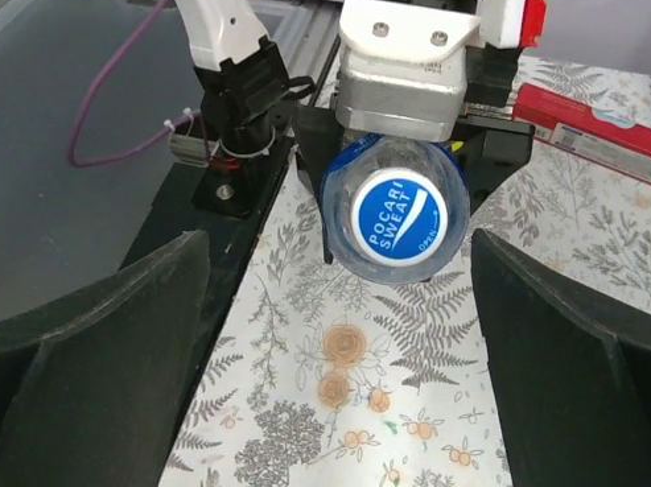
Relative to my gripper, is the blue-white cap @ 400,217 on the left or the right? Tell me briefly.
To reach the blue-white cap @ 400,217, the hand has to go right.

